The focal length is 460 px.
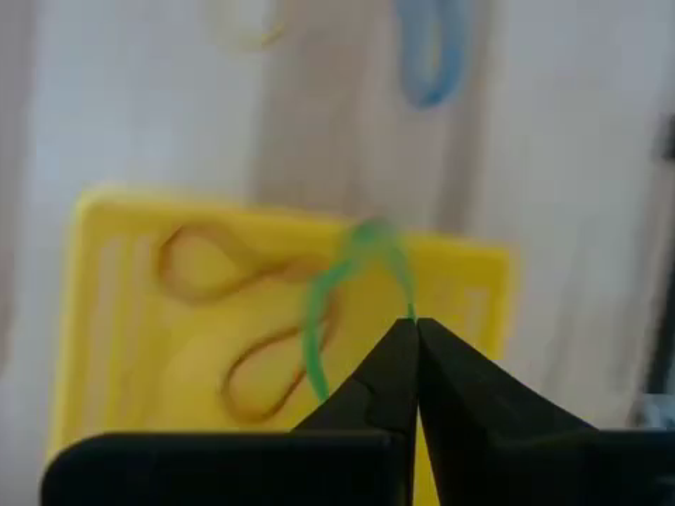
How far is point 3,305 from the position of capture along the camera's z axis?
19.9 centimetres

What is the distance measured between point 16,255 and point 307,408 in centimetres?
14.0

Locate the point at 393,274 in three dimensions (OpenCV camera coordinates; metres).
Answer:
(0.026, 0.010, 0.213)

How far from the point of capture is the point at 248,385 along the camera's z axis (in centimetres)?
21.3

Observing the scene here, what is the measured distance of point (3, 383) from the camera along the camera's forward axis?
202 millimetres

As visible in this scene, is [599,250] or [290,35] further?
[599,250]

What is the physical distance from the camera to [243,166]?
20.6 centimetres

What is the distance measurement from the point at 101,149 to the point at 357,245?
115 millimetres

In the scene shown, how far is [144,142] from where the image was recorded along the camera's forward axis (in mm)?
199

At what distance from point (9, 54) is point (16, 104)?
1.9 centimetres

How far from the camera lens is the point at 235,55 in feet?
0.657

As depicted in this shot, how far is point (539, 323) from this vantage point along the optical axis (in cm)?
23.4

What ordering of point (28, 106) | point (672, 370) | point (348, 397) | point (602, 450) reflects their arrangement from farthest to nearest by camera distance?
point (672, 370), point (28, 106), point (348, 397), point (602, 450)

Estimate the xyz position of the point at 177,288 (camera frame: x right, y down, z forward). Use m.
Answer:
(-0.069, 0.016, 0.204)

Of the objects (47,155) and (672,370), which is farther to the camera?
(672,370)

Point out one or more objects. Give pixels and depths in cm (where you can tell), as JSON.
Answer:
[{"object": "green rubber band", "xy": [345, 287]}, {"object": "yellow bin", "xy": [148, 309], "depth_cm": 20.3}]

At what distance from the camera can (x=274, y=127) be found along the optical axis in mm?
205

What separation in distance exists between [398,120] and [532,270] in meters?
0.104
